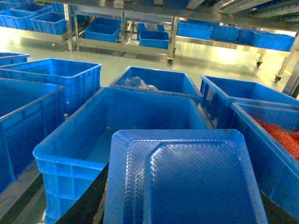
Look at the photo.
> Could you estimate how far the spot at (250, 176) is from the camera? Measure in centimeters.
6.1 centimeters
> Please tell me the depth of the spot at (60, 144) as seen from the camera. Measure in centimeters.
35.4 centimeters
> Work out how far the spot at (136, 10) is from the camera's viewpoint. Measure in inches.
36.0 inches
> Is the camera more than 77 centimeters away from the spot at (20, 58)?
yes
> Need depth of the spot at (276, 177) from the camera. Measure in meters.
0.379 meters
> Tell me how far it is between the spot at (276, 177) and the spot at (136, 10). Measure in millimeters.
884 millimeters
